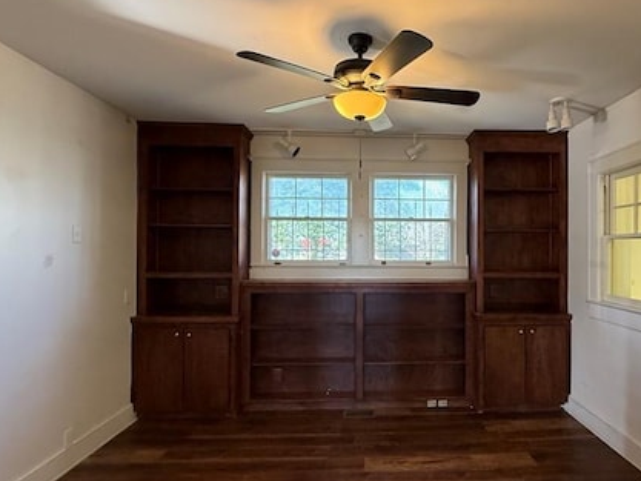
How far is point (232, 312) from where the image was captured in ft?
13.6

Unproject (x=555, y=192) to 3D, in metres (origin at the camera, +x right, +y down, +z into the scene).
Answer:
(2.15, -0.43, 3.98)

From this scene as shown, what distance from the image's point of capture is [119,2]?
7.18 feet

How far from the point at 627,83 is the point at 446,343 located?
2.63m

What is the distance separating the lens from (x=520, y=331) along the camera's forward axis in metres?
3.86

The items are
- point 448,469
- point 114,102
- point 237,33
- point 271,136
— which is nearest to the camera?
point 237,33

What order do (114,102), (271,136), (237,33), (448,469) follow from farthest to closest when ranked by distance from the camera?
(271,136), (114,102), (448,469), (237,33)

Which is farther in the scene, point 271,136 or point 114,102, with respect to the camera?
point 271,136

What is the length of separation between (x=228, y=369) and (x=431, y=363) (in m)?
1.78

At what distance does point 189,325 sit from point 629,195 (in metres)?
3.62

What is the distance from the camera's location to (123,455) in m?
3.41

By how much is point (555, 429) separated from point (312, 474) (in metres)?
1.94

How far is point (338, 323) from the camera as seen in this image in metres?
4.34

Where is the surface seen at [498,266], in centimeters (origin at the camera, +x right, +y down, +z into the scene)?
(171, 25, 423)

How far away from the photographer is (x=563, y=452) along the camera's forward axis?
118 inches

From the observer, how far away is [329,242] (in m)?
4.45

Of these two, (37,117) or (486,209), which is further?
(486,209)

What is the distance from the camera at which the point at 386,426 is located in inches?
145

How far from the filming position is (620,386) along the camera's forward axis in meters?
2.99

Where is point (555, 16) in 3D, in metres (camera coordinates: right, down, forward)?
(1.08, -1.03, 2.01)

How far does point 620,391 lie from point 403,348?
6.10ft

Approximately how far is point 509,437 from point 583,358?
0.93 meters

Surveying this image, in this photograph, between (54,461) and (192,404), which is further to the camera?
(192,404)
